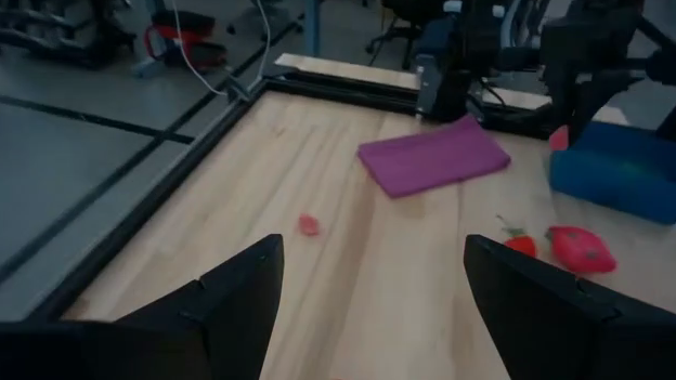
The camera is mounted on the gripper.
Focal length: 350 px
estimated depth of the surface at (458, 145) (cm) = 58.9
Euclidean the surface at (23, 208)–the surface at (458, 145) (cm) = 187.8
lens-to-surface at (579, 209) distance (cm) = 50.2
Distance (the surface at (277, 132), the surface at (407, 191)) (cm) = 25.1
